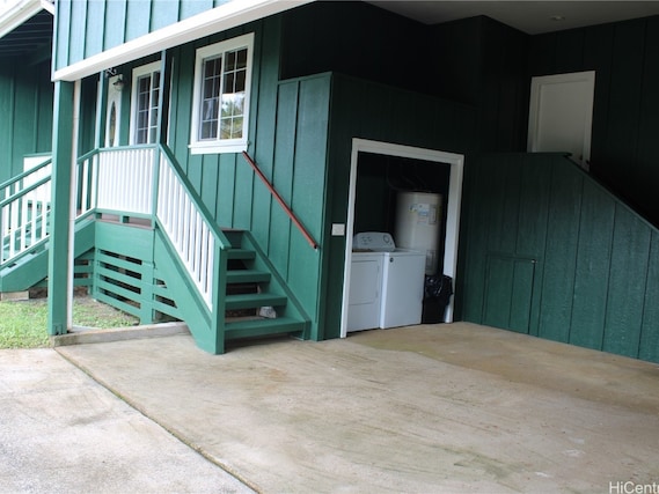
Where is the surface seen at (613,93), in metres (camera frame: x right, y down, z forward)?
(3.22, -1.75, 7.02)

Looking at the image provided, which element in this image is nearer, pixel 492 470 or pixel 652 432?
pixel 492 470

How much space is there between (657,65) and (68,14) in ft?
19.4

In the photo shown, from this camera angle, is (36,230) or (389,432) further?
(36,230)

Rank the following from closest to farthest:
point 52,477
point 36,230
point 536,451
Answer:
1. point 52,477
2. point 536,451
3. point 36,230

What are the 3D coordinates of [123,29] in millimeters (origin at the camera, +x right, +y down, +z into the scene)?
(-1475, -1559, 4447)

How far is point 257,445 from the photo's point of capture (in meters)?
3.30

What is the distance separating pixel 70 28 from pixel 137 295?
2807 mm

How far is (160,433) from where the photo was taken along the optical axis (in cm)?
344

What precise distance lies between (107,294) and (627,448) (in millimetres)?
6202

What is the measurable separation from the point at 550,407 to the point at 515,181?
332 centimetres

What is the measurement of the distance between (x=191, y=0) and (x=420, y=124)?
336 cm

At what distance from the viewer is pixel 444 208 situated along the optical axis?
754 centimetres

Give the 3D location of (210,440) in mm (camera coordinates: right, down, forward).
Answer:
(-643, 1043, 3346)

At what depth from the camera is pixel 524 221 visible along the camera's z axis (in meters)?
6.85

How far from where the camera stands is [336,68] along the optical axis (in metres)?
6.74

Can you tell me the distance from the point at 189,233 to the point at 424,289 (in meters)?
2.76

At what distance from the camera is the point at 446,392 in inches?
174

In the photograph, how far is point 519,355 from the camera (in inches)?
227

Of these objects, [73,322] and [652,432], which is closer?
[652,432]

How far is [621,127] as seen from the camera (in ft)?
22.8

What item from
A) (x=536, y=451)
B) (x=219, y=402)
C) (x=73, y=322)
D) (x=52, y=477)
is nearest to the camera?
(x=52, y=477)

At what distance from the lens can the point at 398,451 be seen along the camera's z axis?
130 inches
